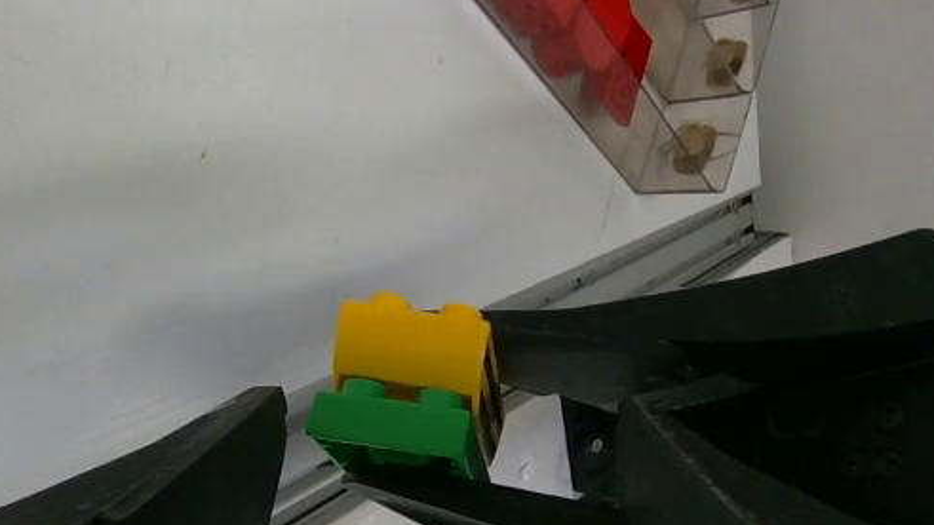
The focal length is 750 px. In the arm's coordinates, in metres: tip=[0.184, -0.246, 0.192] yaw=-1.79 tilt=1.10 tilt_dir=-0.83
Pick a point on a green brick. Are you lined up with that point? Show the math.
Green brick: pixel (390, 430)
Spot straight below the gripper: (445, 409)
Offset right in the image: about -0.007 m
Offset up in the image: about -0.004 m
Image right, in the arm's axes = (cos(yaw), sin(yaw)) = (cos(-1.79), sin(-1.79)) = (-0.217, -0.976)
Image up, in the arm's axes = (-sin(yaw), cos(yaw)) = (0.976, -0.217)
Move = offset right * image right + offset up * image up = -0.007 * (-0.217, -0.976) + (-0.004) * (0.976, -0.217) = (-0.002, 0.008) m
Goal = tip + move = (0.184, -0.246) + (-0.002, 0.008) = (0.182, -0.238) m
Length of the move = sqrt((-0.002)^2 + 0.008^2) = 0.008 m
Lined up (within 0.02 m)? 0.008 < 0.02, so yes
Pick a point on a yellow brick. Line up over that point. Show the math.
Yellow brick: pixel (413, 339)
Spot straight below the gripper: (445, 409)
Offset right in the image: about -0.001 m
Offset up in the image: about 0.013 m
Image right, in the arm's axes = (cos(yaw), sin(yaw)) = (cos(-1.79), sin(-1.79)) = (-0.217, -0.976)
Image up, in the arm's axes = (-sin(yaw), cos(yaw)) = (0.976, -0.217)
Move = offset right * image right + offset up * image up = -0.001 * (-0.217, -0.976) + 0.013 * (0.976, -0.217) = (0.013, -0.002) m
Goal = tip + move = (0.184, -0.246) + (0.013, -0.002) = (0.197, -0.248) m
Length of the move = sqrt(0.013^2 + (-0.002)^2) = 0.013 m
Lined up to begin with (within 0.02 m)? 0.013 < 0.02, so yes
